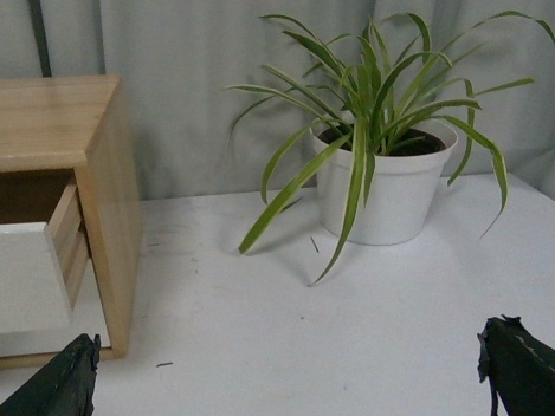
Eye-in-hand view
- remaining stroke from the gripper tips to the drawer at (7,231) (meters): 0.159
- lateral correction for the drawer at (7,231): left
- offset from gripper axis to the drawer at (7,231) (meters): left 0.137, then down 0.067
